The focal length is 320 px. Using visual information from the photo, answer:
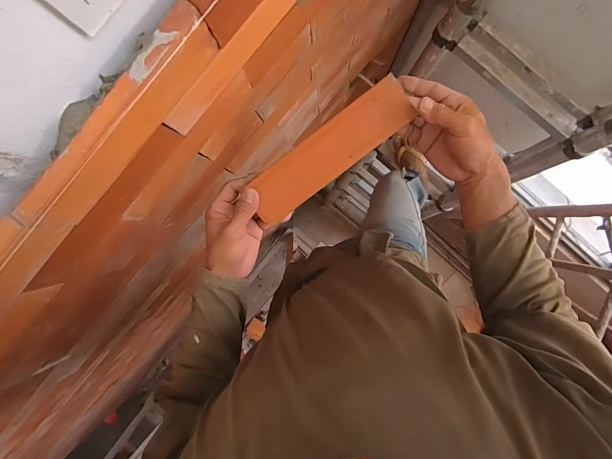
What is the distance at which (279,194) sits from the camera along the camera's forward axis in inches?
15.91

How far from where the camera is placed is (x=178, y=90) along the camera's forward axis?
30.8 cm

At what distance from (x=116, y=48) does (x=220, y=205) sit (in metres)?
0.194

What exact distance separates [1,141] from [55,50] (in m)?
0.083

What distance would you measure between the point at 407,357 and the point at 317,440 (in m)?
0.090

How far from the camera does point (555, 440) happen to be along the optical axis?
0.193 metres

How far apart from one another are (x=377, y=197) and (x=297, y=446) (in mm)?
684

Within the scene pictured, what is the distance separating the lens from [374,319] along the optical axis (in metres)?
0.303

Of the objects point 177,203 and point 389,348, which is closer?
point 389,348

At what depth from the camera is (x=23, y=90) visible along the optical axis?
0.231 metres

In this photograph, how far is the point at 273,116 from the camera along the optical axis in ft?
1.937

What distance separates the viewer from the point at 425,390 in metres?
0.224

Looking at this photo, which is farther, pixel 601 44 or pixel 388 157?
pixel 388 157

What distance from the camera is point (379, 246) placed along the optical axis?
1.862 feet

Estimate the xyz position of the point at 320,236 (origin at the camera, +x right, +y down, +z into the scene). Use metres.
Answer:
(0.114, 0.055, 2.481)

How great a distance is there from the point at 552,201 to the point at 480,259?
151.2 cm

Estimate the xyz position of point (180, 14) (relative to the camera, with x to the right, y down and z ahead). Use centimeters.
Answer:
(-10.1, -17.2, 26.0)

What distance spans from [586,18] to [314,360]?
2.780ft

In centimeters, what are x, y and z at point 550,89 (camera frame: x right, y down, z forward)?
(57.0, -32.7, 75.6)

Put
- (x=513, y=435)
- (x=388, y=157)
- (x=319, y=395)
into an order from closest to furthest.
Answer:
(x=513, y=435), (x=319, y=395), (x=388, y=157)

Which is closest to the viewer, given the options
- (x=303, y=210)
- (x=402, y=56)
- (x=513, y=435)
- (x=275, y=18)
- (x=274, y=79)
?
(x=513, y=435)

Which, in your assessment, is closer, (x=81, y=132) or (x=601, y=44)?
(x=81, y=132)

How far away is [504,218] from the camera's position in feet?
1.295
